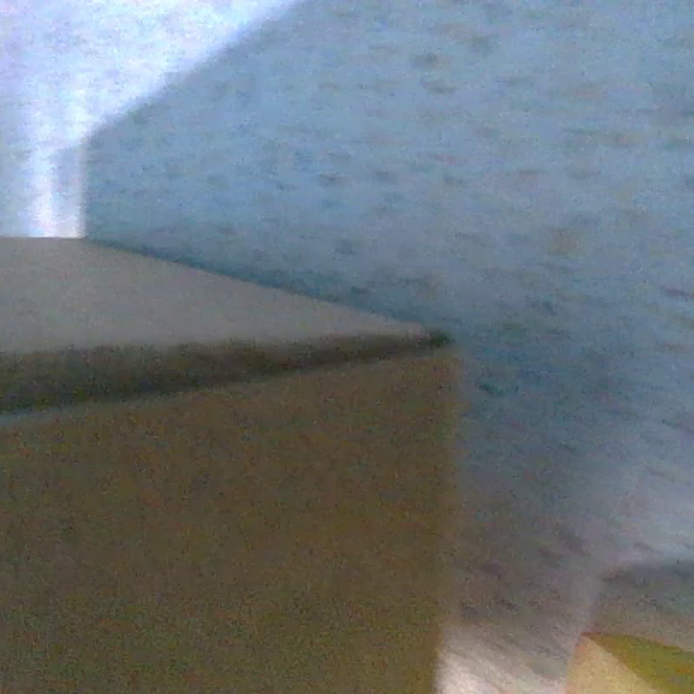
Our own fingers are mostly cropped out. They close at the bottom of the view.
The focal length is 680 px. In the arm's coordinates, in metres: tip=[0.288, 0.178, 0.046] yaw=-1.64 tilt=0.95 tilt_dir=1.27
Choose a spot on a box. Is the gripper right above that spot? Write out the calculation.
Box: at (210, 567)
Going straight down, the gripper lands at: (290, 668)
Gap right in the image ≈ 0.004 m
Gap up in the image ≈ 0.021 m
Image right, in the arm's axes = (cos(yaw), sin(yaw)) = (cos(-1.64), sin(-1.64)) = (-0.069, -0.998)
Image up, in the arm's axes = (-sin(yaw), cos(yaw)) = (0.998, -0.069)
Move = gap right * image right + gap up * image up = 0.004 * (-0.069, -0.998) + 0.021 * (0.998, -0.069) = (0.021, -0.005) m
Target = tip + move = (0.288, 0.178) + (0.021, -0.005) = (0.309, 0.173) m
Length of the move = sqrt(0.021^2 + (-0.005)^2) = 0.022 m
Lined up (within 0.02 m)? 0.022 >= 0.02, so no
